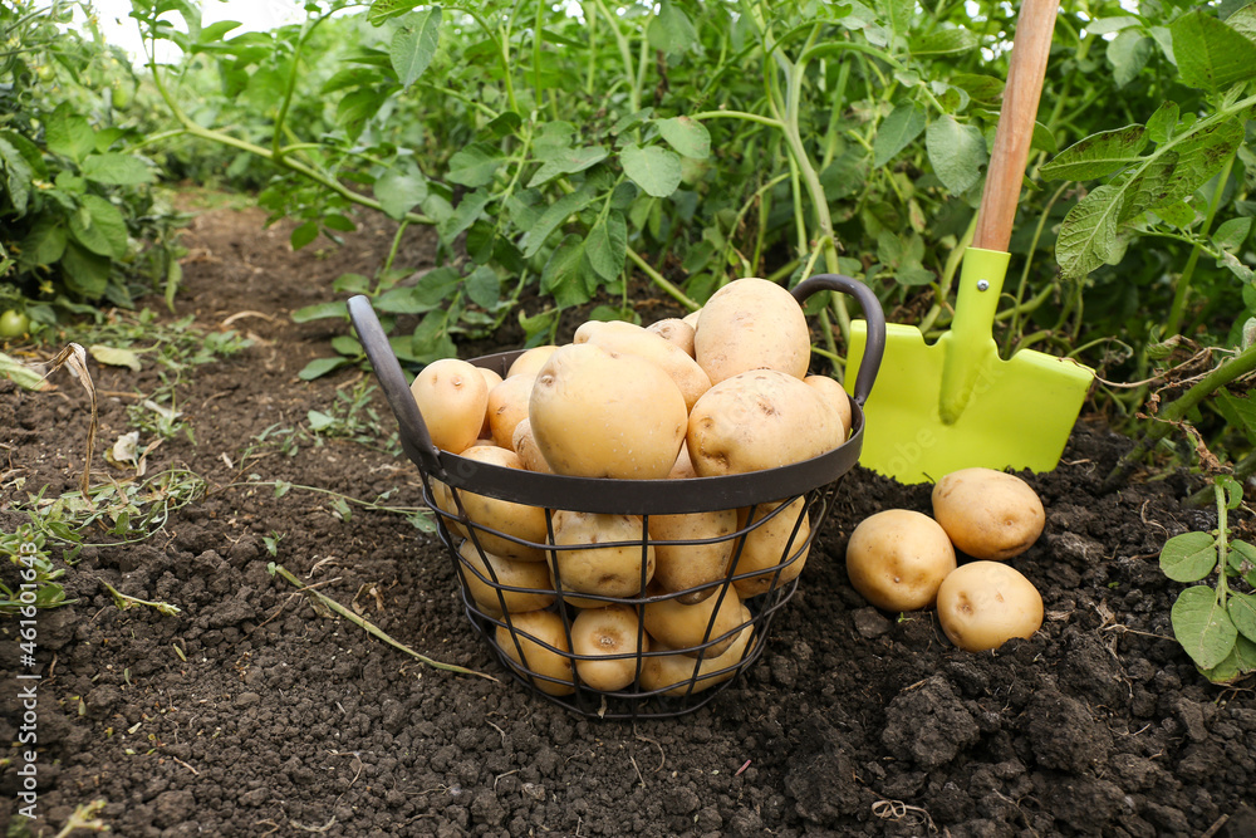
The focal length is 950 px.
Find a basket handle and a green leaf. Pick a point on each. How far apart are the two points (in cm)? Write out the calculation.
Basket handle: pixel (396, 388), depth ~ 50.0 cm
Green leaf: pixel (1098, 155), depth ~ 63.9 cm
Difference in the image plane ~ 46.9 cm
Depth difference = 63.9 - 50.0 = 13.9 cm
Distance = sqrt(difference in the image plane**2 + depth difference**2) = sqrt(46.9**2 + 13.9**2) = 48.9 cm
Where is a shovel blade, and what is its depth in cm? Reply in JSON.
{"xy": [985, 426], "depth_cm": 78.0}
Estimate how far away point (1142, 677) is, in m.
0.576
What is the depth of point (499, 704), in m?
0.609
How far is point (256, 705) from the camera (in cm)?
57.5
